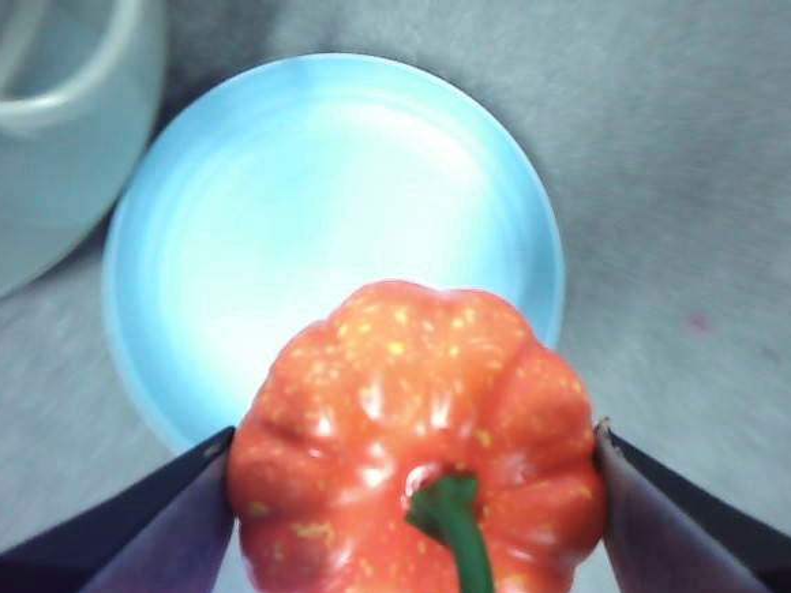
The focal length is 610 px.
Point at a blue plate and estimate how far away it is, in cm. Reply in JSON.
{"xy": [322, 176], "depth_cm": 29.7}
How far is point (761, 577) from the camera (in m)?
0.08
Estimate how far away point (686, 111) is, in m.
0.30
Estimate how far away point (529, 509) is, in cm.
11.5
